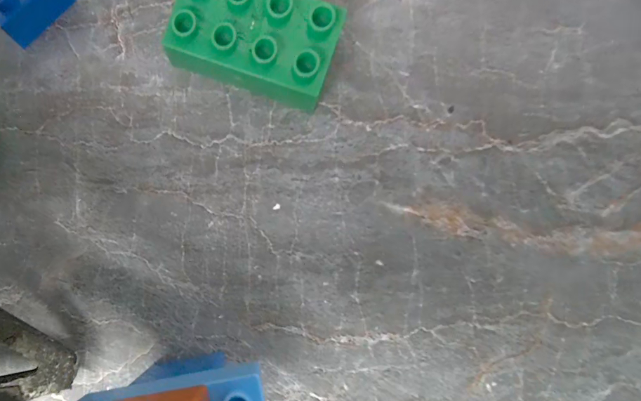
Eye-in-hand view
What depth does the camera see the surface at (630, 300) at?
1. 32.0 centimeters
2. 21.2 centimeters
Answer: 2
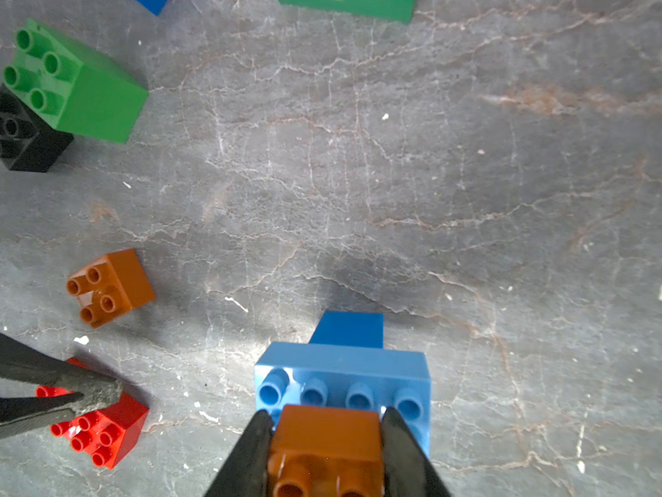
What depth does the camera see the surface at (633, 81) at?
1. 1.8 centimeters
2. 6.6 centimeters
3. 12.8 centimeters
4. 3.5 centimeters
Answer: 3
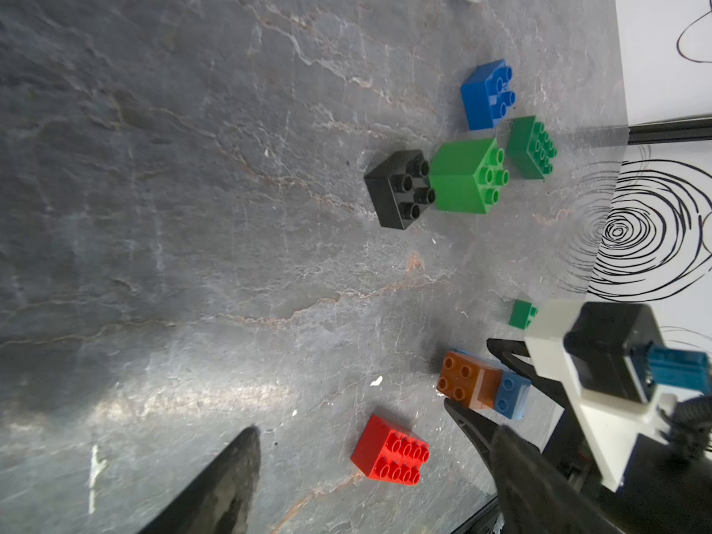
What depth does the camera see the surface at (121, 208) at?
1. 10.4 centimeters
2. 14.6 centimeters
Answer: 1
